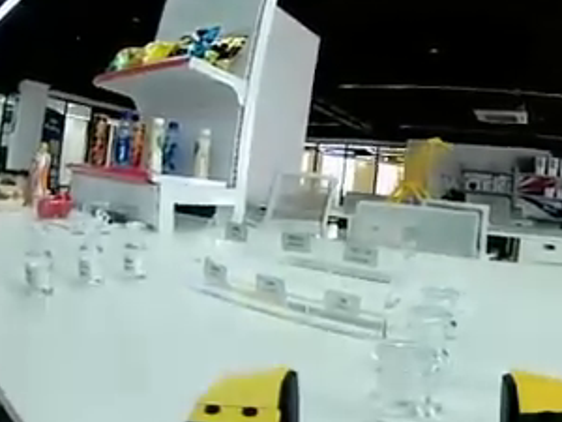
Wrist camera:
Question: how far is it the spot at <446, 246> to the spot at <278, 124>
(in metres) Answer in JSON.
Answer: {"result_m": 2.70}

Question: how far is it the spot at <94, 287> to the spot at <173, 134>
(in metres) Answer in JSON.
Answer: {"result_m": 1.08}

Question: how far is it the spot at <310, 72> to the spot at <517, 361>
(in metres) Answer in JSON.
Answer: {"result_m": 4.05}

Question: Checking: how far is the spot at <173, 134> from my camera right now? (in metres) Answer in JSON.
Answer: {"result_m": 1.56}

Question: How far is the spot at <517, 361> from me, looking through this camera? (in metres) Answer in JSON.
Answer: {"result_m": 0.38}

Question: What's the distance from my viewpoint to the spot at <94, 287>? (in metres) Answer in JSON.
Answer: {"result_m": 0.57}

